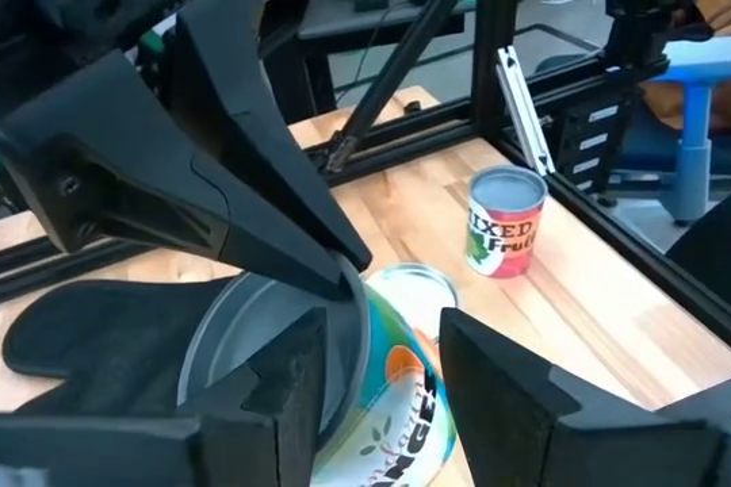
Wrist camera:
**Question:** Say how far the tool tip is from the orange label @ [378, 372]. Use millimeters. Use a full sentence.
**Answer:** The distance separating the orange label @ [378, 372] from the fingertips is 15 millimeters.

